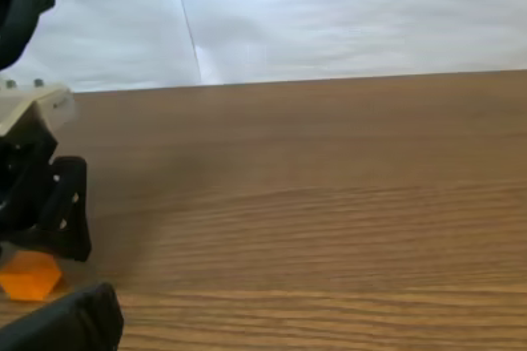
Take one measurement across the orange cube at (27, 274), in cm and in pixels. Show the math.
Real span ~ 3.8 cm
Edge pixels: (10, 258), (48, 293)
Span in the image = sqrt((48 - 10)**2 + (293 - 258)**2) = 52 px
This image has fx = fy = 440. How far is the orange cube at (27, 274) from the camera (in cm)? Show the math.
Depth = focal length * real span / span in the image = 440 * 3.8 / 52 = 32.2 cm
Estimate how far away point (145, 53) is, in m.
0.628
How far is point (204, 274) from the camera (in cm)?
34.0
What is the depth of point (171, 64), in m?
0.636
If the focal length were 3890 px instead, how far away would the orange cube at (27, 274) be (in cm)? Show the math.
Depth = focal length * real span / span in the image = 3890 * 3.8 / 52 = 284.3 cm
